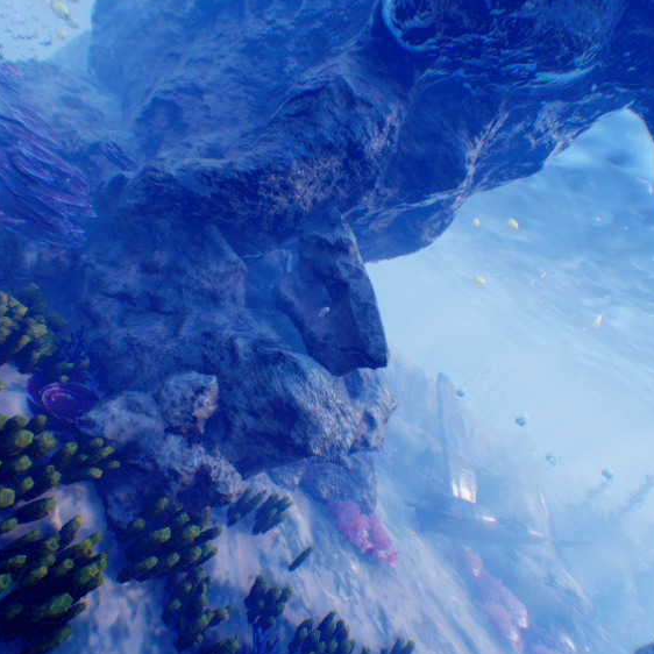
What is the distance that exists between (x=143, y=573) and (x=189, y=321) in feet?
12.5

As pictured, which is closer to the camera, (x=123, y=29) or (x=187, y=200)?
(x=187, y=200)

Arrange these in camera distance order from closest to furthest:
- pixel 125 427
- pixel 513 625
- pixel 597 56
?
pixel 125 427
pixel 597 56
pixel 513 625

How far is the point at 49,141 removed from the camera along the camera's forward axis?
772 centimetres

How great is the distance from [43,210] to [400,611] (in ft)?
33.0

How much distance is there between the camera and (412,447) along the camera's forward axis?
648 inches

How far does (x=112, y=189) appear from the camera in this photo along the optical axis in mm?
7491

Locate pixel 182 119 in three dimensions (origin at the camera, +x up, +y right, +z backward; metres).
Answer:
(4.55, -3.17, -8.17)

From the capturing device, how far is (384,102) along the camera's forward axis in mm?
6527

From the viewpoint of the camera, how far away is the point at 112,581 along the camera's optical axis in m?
4.24

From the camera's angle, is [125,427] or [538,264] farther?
[538,264]

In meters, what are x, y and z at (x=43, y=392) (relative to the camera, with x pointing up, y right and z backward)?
(-0.84, -3.63, -4.82)

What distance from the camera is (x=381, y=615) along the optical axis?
284 inches

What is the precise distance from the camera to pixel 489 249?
26609 mm

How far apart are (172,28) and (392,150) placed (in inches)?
274

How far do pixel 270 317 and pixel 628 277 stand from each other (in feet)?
59.1

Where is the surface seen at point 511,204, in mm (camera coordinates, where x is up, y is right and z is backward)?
(6181, 9275, -18559)

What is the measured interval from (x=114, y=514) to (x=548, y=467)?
40551 mm

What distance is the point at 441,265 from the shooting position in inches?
1658

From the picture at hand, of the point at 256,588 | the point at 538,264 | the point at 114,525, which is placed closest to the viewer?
the point at 114,525

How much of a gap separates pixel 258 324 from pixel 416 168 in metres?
4.47

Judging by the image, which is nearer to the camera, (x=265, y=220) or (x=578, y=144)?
(x=265, y=220)

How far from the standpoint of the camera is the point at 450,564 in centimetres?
1260
